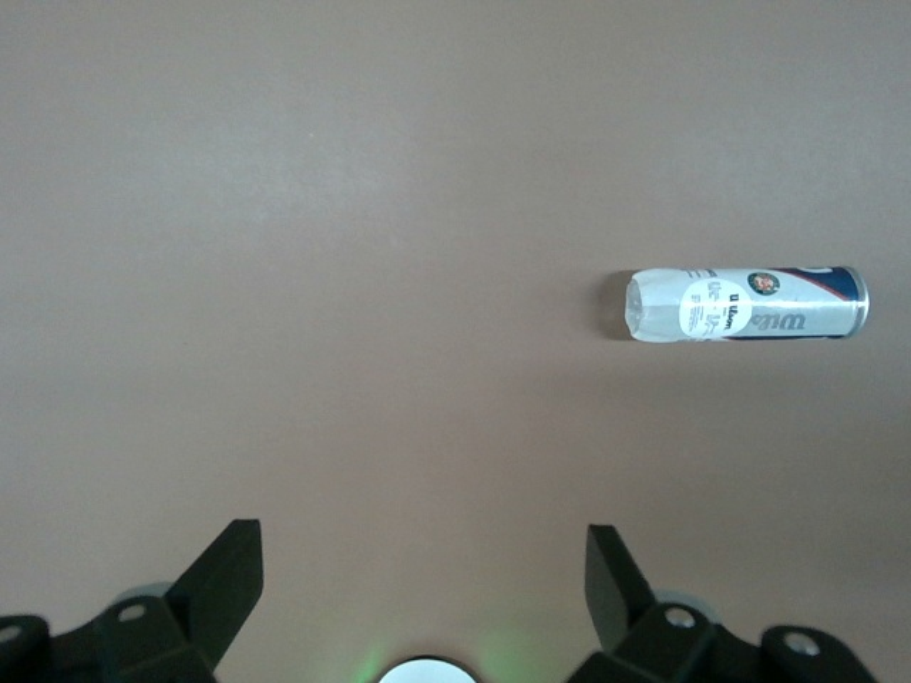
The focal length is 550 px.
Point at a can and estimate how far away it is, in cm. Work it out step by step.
Location: (675, 305)
Opposite edges: (626, 306), (868, 302)
Apparent size = √((868 − 626)² + (306 − 302)²) = 242 px
Physical size ≈ 23.0 cm
Distance = focal length × physical size / apparent size = 550 × 23.0 / 242 = 52.3 cm
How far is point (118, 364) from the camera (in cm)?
62.9
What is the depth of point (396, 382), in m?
0.626
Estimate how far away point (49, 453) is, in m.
0.655
